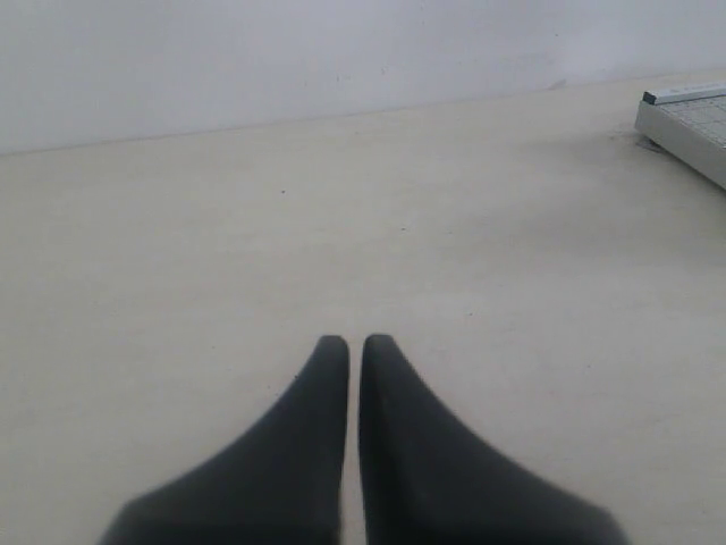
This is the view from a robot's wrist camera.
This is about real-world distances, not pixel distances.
Give me the direct distance from the spot at [170, 460] to the spot at [421, 59]. Tell me briefly.
50.8 cm
Can you tell me which is farther away, the spot at [421, 59] or the spot at [618, 329]? Tell me briefly.
It would be the spot at [421, 59].
Depth to the spot at [170, 460], please. Tell me briefly.
Roughly 30.0 cm.
Which is further off, the spot at [178, 45] or the spot at [33, 511]? Tell me briefly.
It would be the spot at [178, 45].
What's the camera's distance to the spot at [55, 227]? Tell me briefly.
It's about 49.7 cm away.
Say whether the spot at [689, 385] is located less than 50 cm from the camera that shot this.
Yes
